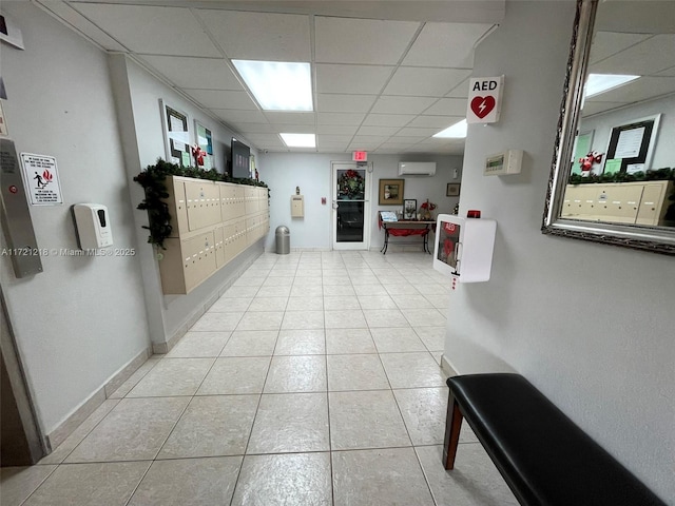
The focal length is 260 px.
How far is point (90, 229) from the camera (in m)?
1.63
